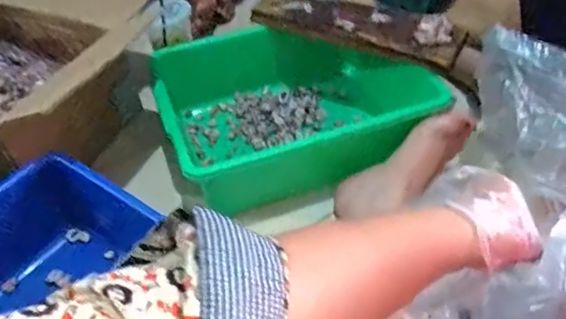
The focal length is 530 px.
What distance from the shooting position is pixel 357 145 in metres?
0.731

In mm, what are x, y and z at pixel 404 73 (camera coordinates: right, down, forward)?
(197, -140, 862)

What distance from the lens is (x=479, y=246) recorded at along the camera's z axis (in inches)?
13.69

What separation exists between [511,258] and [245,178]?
1.237 feet

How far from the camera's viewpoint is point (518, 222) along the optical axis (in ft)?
1.261

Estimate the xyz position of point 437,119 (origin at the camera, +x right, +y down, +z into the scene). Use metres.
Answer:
(0.213, -0.055, 0.730)

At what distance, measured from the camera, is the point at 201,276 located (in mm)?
247

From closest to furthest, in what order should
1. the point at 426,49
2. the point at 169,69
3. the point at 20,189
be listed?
the point at 20,189
the point at 426,49
the point at 169,69

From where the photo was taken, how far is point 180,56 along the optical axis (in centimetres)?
86.9

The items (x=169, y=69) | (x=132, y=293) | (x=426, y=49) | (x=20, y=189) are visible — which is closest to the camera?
(x=132, y=293)

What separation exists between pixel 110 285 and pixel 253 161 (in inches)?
17.75

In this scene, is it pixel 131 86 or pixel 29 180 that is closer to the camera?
pixel 29 180

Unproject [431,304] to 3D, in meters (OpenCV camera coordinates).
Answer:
(0.148, 0.144, 0.527)

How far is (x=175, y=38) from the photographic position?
0.895 metres

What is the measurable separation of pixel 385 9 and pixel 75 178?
0.527 meters

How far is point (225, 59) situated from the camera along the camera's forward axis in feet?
2.946

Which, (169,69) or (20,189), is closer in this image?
(20,189)

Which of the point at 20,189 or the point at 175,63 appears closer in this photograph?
the point at 20,189

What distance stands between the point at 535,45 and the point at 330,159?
11.45 inches

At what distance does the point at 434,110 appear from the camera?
732 millimetres

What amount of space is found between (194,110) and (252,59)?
13.4 centimetres

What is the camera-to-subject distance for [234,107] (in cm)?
91.4

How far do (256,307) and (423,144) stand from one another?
1.729ft
